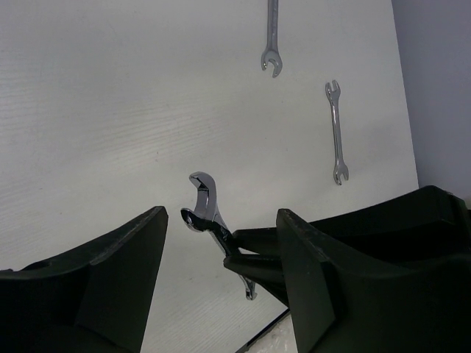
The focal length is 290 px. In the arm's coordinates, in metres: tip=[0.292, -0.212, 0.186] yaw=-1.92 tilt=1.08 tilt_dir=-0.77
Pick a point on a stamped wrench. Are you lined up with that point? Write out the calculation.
Stamped wrench: at (204, 218)
Where the gripper would land if it went straight down: (214, 213)
Offset right in the image: about -0.007 m
Offset up in the image: about -0.002 m
Image right, in the arm's axes = (cos(yaw), sin(yaw)) = (cos(-1.92), sin(-1.92)) = (-0.342, -0.940)
Image up, in the arm's axes = (-sin(yaw), cos(yaw)) = (0.940, -0.342)
Move = offset right * image right + offset up * image up = -0.007 * (-0.342, -0.940) + (-0.002) * (0.940, -0.342) = (0.001, 0.007) m
New position = tip + move = (0.292, -0.212) + (0.001, 0.007) = (0.293, -0.205) m
Length of the move = sqrt(0.001^2 + 0.007^2) = 0.007 m
Lined up (within 0.02 m)? 0.007 < 0.02, so yes
